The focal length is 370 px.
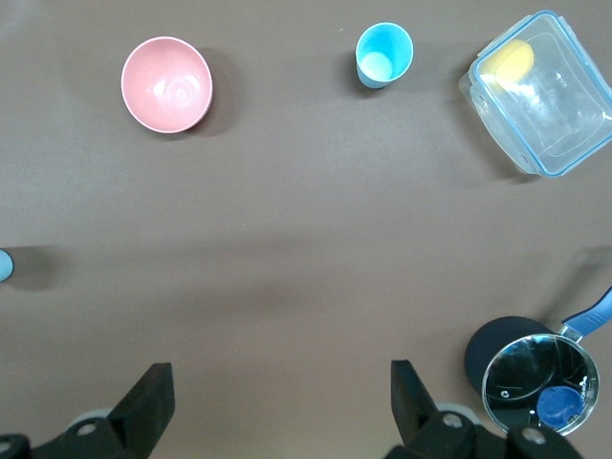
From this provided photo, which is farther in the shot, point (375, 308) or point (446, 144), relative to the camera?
point (375, 308)

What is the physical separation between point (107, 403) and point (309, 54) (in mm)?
696

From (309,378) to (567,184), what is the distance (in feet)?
1.74

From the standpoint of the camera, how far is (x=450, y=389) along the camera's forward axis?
0.64 meters

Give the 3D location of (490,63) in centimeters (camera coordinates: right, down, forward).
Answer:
(25.5, -23.5, 51.6)

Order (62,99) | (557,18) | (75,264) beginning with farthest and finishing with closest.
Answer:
(75,264) → (62,99) → (557,18)

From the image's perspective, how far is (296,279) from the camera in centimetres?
62.0

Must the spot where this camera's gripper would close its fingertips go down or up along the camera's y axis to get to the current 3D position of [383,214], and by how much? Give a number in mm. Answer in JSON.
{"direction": "up", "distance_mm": 86}

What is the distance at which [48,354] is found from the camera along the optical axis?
2.152 ft

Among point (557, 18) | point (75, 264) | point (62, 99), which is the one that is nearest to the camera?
point (557, 18)

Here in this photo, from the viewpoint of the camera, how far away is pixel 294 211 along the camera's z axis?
603 millimetres

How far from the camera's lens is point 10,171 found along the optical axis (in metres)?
0.61

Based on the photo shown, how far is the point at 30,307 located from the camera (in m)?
0.64

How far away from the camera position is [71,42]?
22.62 inches

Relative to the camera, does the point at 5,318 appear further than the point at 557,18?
Yes

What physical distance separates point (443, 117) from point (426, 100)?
0.121ft

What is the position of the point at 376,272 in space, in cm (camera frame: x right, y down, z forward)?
(11.2, 6.8, 61.3)

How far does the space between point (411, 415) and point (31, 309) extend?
29.25 inches

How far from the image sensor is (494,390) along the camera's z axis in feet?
1.89

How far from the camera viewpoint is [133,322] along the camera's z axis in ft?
2.11

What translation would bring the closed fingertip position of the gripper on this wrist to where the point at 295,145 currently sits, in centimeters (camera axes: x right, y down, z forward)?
(-1.0, -19.5, 42.4)

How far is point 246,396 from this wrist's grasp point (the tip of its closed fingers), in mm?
554

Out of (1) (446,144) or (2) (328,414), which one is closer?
(1) (446,144)

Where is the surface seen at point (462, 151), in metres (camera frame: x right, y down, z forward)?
(0.242, -0.125, 0.581)

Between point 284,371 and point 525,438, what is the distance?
1.942 feet

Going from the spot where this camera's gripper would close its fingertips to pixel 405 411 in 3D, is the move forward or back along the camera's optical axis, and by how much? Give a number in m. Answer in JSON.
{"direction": "back", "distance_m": 0.039}

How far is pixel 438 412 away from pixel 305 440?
641 millimetres
